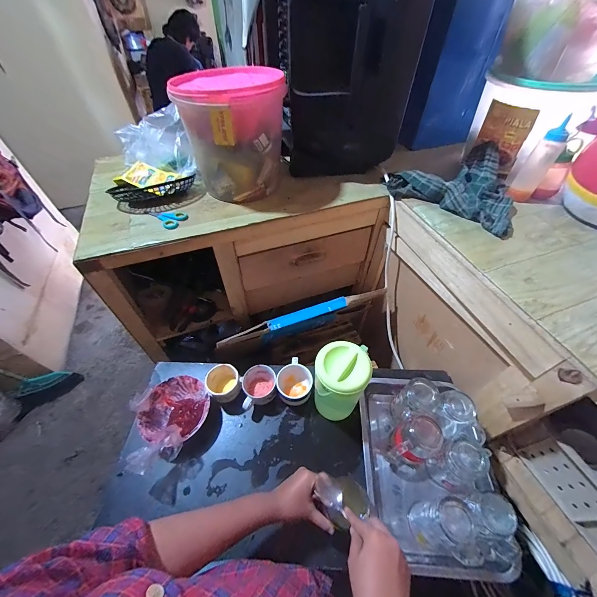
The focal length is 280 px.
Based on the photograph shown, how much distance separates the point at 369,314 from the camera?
3.578ft

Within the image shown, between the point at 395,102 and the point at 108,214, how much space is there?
772 millimetres

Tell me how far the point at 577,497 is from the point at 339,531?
1.583 ft

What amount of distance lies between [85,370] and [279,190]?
165.4 centimetres

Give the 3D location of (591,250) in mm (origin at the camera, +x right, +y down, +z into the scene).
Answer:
(656, -108, 618)

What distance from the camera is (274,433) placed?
2.147 ft

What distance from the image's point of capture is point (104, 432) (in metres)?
1.42

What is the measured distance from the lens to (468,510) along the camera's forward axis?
0.47 metres

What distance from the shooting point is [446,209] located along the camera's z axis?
70.3 centimetres

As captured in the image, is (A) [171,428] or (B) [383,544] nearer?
(B) [383,544]

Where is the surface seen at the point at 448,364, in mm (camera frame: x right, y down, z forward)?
(409, 179, 751)

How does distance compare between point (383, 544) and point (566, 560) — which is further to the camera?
point (566, 560)

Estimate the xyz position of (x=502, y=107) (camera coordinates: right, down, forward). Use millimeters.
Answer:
(509, -477, 687)

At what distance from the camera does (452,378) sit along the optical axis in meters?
0.74

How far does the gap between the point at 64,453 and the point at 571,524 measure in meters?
1.94

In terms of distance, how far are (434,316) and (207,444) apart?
26.25 inches

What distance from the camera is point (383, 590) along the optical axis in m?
0.33

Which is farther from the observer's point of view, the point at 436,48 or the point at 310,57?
the point at 436,48

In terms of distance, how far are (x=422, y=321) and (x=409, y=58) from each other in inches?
25.46

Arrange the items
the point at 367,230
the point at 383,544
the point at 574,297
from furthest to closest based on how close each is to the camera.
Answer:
the point at 367,230, the point at 574,297, the point at 383,544

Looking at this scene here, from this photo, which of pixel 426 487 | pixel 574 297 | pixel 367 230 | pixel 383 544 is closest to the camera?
pixel 383 544

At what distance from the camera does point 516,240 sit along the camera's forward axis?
63.1cm

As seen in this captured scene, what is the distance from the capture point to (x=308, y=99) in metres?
0.67
